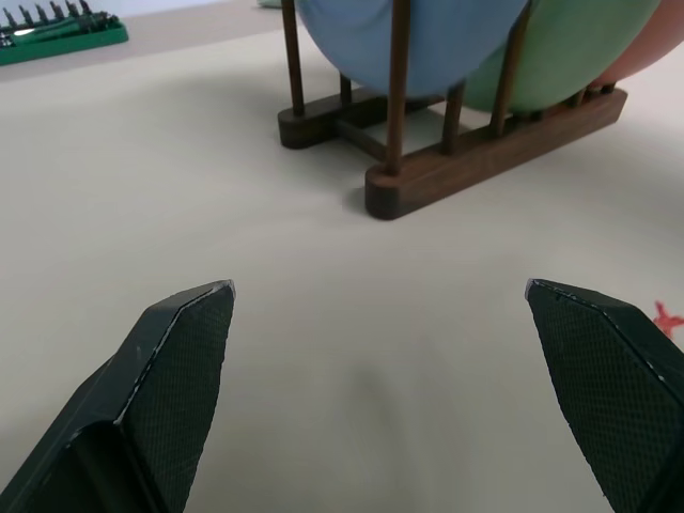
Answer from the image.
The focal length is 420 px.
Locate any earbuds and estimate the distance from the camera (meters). I can't see the earbuds here.
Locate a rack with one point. (481,160)
